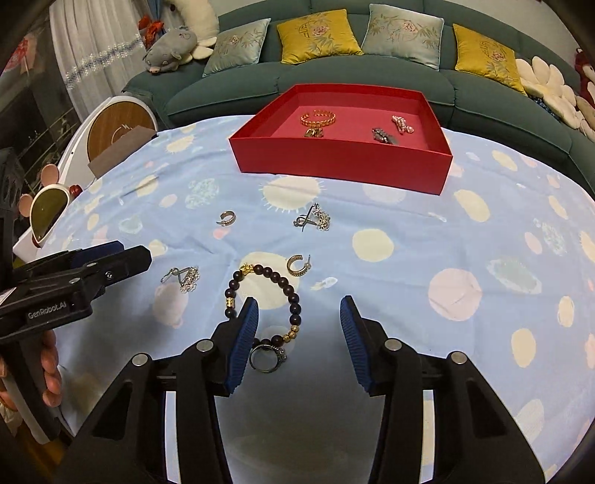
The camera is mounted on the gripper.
Operator: Compare the teal sofa located at (238, 89) with the red tray located at (342, 164): which one is closer to the camera?
Robot: The red tray.
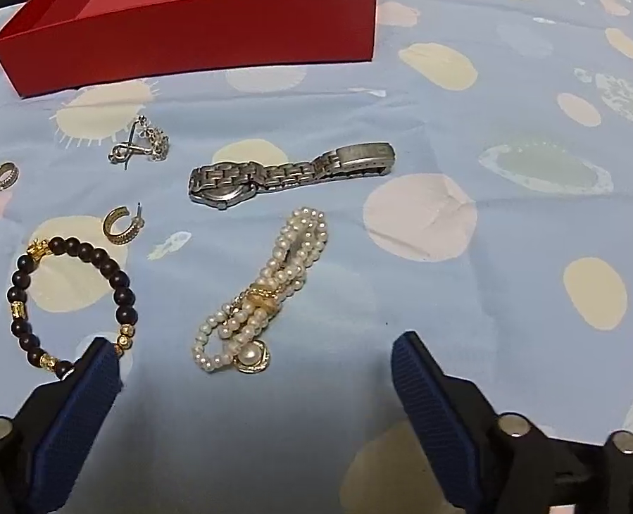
Operator: Compare point (86, 70) with the silver watch located at (286, 174): which one is closer to the camera?
Robot: The silver watch located at (286, 174).
